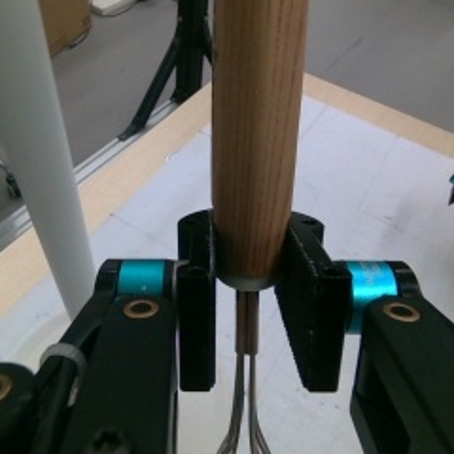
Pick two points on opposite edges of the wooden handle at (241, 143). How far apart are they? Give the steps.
Real size ≈ 1.8 cm
Edge pixels: (212, 142), (295, 146)
Apparent size = √((295 - 212)² + (146 - 142)²) = 83 px
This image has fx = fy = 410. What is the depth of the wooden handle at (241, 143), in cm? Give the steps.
Distance from the camera = focal length · real size / apparent size = 410 · 1.8 / 83 = 8.9 cm
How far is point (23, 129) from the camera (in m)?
0.116
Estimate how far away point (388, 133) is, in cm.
67.5
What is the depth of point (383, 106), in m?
0.744
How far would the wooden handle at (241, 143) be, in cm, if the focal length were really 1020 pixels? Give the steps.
Distance from the camera = focal length · real size / apparent size = 1020 · 1.8 / 83 = 22.1 cm
